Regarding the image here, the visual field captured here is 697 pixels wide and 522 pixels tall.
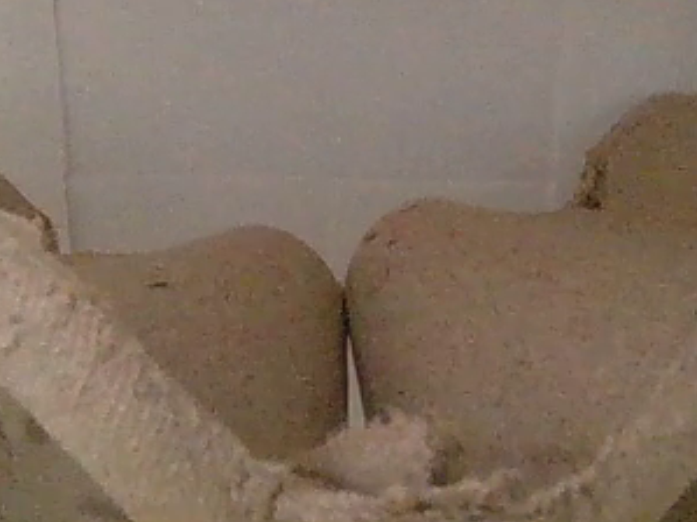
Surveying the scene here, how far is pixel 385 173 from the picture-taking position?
13.3 centimetres

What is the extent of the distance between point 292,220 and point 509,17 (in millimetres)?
44

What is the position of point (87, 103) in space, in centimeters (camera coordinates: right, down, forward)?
(-3.7, -2.2, 12.8)

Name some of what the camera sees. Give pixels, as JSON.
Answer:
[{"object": "brown pulp cup carrier", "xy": [539, 292]}]

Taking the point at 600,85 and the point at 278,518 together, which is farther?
the point at 600,85

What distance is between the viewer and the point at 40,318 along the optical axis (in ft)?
0.21

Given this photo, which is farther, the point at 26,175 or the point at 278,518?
the point at 26,175

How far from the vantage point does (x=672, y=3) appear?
117mm

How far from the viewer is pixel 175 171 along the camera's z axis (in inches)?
5.28

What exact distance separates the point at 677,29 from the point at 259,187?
63 millimetres

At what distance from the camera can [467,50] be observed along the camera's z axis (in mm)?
121

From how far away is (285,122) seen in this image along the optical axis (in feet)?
0.42

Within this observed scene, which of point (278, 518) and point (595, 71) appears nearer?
point (278, 518)

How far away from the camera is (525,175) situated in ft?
0.43

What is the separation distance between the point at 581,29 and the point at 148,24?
2.30 inches

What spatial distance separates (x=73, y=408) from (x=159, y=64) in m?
0.07

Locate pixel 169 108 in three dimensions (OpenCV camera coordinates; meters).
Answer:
(-0.025, -0.022, 0.128)

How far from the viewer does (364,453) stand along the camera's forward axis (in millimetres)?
67
